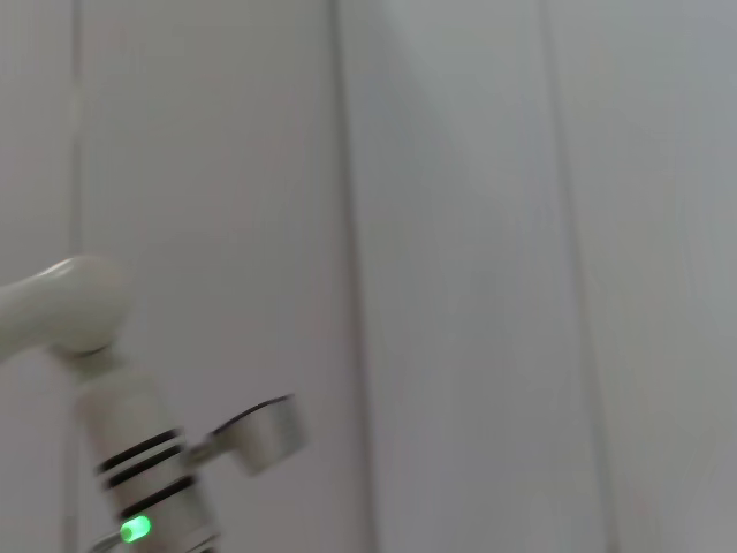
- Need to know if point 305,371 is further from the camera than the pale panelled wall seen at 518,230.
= yep
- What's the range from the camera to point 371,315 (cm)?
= 94.5
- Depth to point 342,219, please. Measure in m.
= 1.051
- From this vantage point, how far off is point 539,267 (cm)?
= 65.0
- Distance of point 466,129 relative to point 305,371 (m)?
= 0.442
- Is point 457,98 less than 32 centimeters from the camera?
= nope
